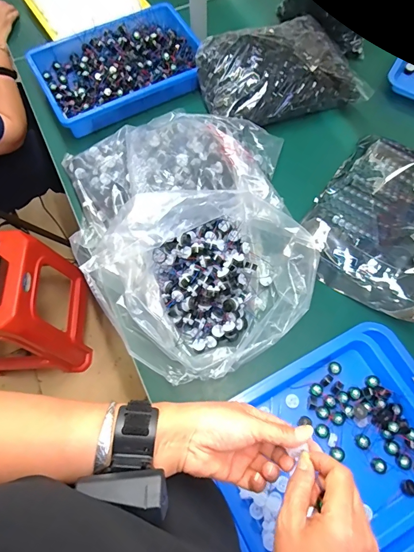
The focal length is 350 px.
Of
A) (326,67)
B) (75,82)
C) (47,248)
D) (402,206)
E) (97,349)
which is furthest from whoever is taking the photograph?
(97,349)

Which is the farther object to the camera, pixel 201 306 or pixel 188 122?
pixel 188 122

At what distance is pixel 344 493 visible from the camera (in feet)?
0.918

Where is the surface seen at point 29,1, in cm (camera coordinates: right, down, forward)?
(-47.8, -73.7, 95.2)

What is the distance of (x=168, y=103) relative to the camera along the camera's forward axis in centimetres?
84.6

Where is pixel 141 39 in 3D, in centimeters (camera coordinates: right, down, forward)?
(-15.3, -54.7, 81.6)

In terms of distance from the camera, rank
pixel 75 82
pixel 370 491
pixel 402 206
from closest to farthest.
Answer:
1. pixel 370 491
2. pixel 402 206
3. pixel 75 82

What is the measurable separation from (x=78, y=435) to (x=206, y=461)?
4.46 inches

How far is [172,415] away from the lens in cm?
31.1

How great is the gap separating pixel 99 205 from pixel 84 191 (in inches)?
1.97

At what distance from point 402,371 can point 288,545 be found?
0.399 m

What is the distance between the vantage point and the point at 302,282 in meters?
0.593

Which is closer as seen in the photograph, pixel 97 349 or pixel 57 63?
pixel 57 63

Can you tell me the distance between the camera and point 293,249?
2.185 ft

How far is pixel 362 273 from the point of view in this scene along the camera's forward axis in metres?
0.647

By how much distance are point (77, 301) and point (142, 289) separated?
72.6 cm

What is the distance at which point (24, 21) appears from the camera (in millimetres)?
980

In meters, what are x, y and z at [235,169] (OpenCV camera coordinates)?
(0.051, -0.190, 0.628)

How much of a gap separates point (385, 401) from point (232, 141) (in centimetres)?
51.0

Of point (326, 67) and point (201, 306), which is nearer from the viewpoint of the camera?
point (201, 306)

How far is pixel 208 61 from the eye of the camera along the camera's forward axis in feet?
2.492

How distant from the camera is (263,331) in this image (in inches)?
23.42

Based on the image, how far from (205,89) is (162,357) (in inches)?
23.23
